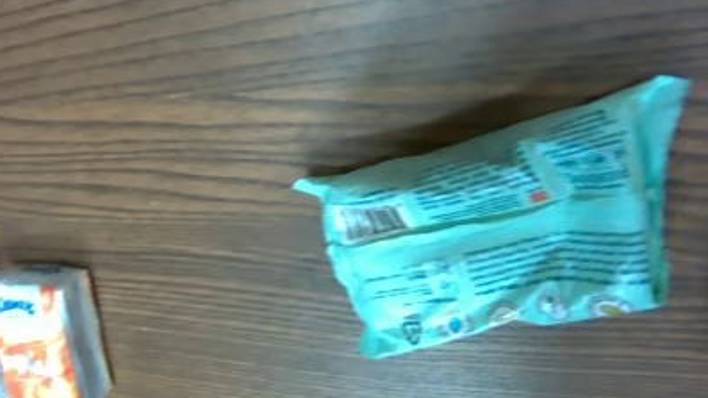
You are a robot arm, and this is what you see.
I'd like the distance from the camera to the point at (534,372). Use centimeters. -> 24.8 centimeters
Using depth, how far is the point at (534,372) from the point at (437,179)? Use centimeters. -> 10.2 centimeters
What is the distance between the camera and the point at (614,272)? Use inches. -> 7.5 inches
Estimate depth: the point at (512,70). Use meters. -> 0.210 meters
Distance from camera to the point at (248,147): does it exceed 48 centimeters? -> no
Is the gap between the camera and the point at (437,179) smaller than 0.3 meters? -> yes
